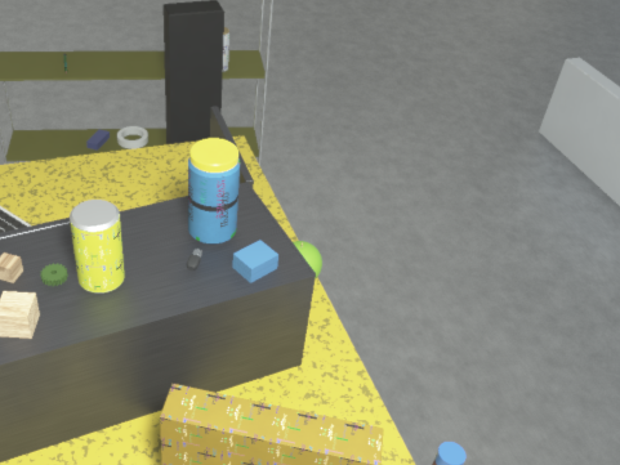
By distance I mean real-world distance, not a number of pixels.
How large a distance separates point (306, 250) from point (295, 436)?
1.595 ft

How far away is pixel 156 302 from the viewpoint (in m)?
0.985

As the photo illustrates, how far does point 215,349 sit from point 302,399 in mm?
175

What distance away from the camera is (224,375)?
1112mm

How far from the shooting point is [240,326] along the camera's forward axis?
105.4 centimetres

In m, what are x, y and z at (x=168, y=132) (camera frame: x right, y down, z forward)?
(-0.447, -0.318, 2.239)

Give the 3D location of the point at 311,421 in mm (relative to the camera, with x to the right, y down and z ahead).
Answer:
(1, 230, 880)

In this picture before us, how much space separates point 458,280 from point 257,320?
1.599m

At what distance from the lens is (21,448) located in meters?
0.990

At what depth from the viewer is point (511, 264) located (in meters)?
2.646

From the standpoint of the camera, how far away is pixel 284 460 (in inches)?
34.35

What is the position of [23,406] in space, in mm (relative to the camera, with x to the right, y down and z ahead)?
(-388, 237, 938)

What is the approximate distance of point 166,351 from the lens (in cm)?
100.9

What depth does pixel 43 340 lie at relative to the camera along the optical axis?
2.981 ft

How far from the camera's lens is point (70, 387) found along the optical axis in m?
0.958
